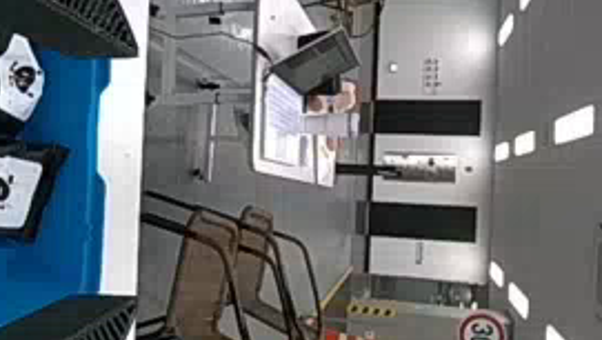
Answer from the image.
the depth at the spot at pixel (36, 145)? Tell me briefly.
Along the camera's viewing axis, the spot at pixel (36, 145) is 0.410 metres out.

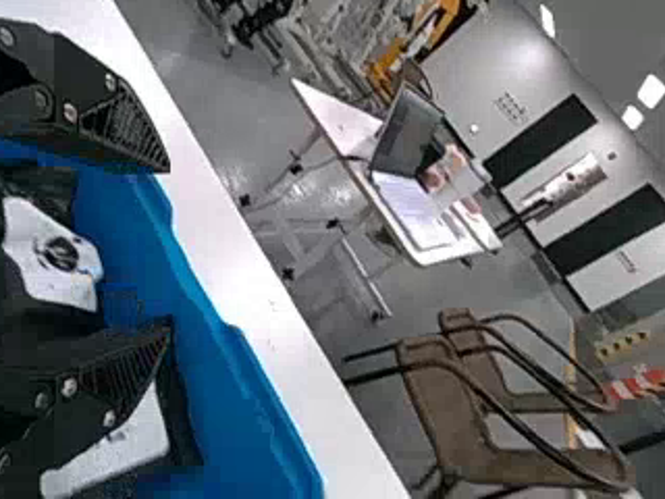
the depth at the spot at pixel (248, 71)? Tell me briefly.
Along the camera's viewing axis, the spot at pixel (248, 71) is 3.097 metres out.

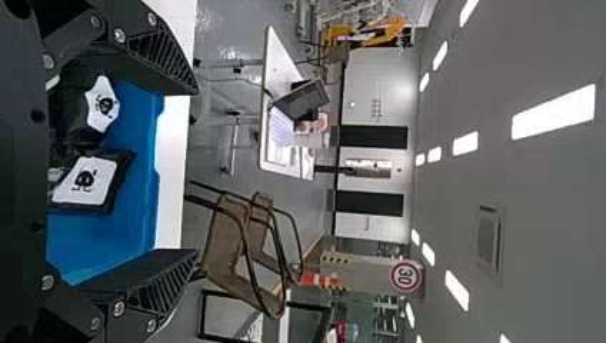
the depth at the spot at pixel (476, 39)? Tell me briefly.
Along the camera's viewing axis, the spot at pixel (476, 39) is 4.992 metres out.

